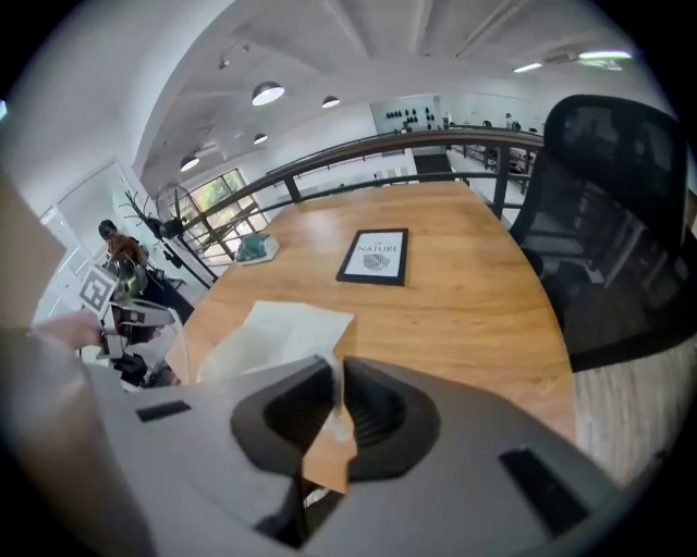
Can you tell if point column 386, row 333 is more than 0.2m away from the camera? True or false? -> true
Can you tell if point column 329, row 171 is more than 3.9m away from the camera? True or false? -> true
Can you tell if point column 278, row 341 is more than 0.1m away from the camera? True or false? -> true
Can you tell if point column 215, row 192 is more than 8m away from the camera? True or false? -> false
